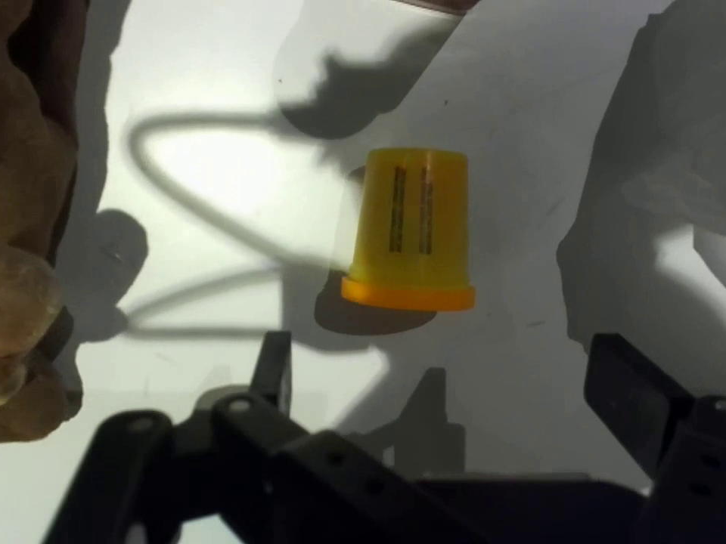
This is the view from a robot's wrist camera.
I want to know how far the point at x=83, y=50 is from the camera.
[1] 21 cm
[2] 34 cm
[1] 21 cm

The point at x=590, y=256 — depth?
[1] 25 cm
[2] 109 cm
[3] 52 cm
[4] 229 cm
[1] 25 cm

What distance separates the point at x=120, y=120 from the camera?
[1] 45 cm
[2] 22 cm
[2] 22 cm

Not the pixel distance, the real one: how far is the point at x=120, y=120 from the point at x=196, y=399?
[1] 12 cm
[2] 18 cm
[1] 12 cm

What is the depth separation between the point at x=624, y=43 and the point at x=512, y=466, the farther of the two?
[1] 4 cm
[2] 3 cm
[1] 4 cm

how far away is the point at x=196, y=399 from the camera in this shot
[1] 25 cm
[2] 40 cm
[3] 15 cm
[1] 25 cm

Depth estimate for the point at x=584, y=125, please.
[1] 47 cm
[2] 94 cm
[3] 23 cm
[4] 189 cm
[3] 23 cm

